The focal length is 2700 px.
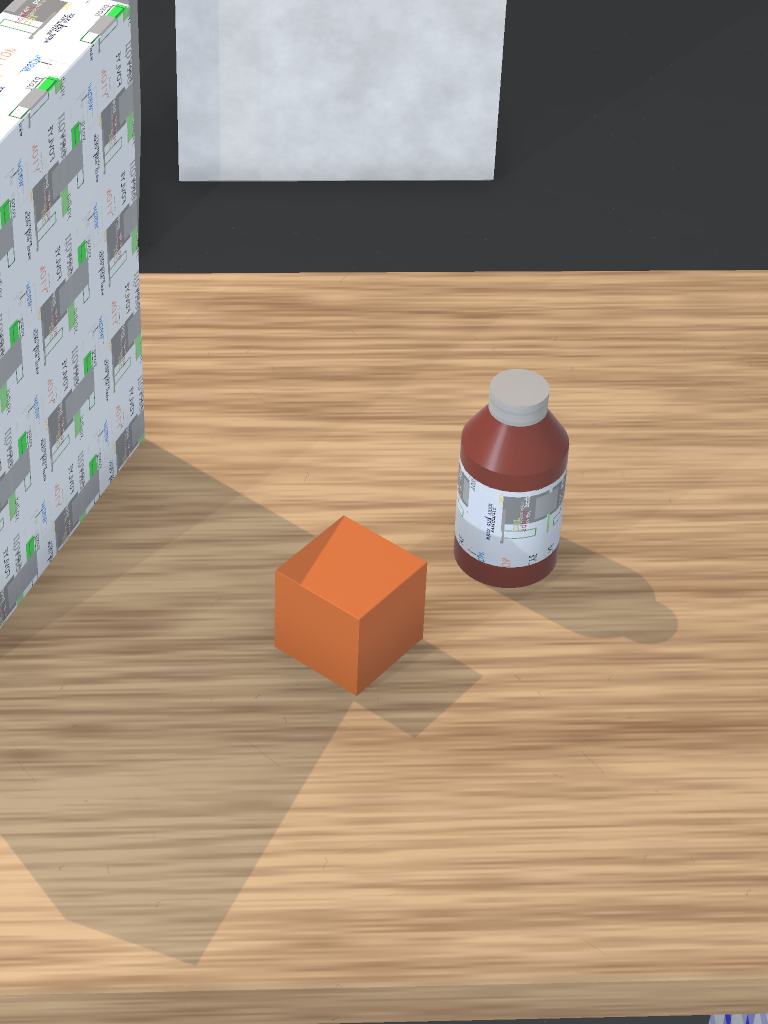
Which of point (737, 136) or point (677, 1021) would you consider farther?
point (737, 136)

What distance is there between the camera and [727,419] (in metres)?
1.522

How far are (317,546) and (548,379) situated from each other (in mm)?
247

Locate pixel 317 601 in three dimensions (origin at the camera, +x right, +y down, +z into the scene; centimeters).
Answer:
(-3.3, 4.4, 133.0)

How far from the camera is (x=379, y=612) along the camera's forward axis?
1.330m

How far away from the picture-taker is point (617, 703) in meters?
1.354

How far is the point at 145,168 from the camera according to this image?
3.125 meters

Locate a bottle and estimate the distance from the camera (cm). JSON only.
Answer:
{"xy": [511, 484], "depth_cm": 136.5}

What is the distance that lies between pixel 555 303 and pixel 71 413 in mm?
344

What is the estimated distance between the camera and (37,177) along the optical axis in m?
1.265

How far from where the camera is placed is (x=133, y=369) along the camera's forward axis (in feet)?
4.751

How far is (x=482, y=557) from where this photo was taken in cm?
140.4

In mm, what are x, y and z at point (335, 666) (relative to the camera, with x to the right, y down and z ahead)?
(-24, 77, 1350)

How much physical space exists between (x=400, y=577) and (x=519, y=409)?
0.339ft

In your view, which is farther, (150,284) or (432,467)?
(150,284)

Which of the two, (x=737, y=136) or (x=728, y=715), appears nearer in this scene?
(x=728, y=715)

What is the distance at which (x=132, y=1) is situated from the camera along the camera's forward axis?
2.901m

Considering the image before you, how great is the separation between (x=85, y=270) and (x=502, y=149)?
1876 millimetres
